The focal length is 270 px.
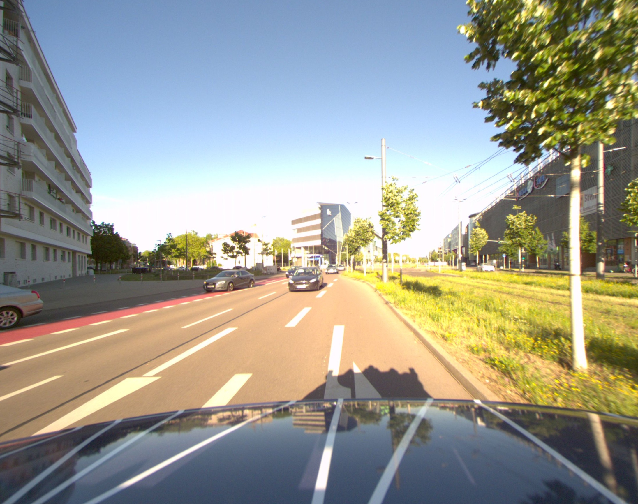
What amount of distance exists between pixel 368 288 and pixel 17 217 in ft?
74.1

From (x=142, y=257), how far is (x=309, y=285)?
79.7 metres

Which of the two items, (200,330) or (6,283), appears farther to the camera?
(6,283)

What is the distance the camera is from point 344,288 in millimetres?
17503

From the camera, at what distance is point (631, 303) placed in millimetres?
8987

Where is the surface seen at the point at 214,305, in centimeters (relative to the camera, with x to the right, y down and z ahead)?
(-458, 241, 1222)

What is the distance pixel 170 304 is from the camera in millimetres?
13409

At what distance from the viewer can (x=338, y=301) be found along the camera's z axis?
11.5 meters

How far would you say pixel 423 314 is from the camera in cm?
731

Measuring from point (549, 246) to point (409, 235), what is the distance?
173ft

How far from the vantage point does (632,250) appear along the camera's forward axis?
31086mm

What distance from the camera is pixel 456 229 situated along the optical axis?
43597 millimetres

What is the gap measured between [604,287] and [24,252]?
40.7 metres

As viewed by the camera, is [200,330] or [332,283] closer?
[200,330]

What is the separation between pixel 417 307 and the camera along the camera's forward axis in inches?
342

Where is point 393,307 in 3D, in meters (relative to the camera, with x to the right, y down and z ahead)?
(2.58, 1.89, 8.73)

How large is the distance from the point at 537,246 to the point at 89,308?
53371mm

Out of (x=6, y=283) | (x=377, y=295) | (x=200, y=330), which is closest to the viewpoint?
(x=200, y=330)

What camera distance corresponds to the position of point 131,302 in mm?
15000

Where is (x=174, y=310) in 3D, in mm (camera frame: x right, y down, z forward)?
(-5716, 2390, 11095)

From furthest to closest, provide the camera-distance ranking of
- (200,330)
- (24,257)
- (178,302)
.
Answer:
(24,257), (178,302), (200,330)

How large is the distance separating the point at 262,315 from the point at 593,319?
10327mm

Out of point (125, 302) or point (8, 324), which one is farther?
point (125, 302)
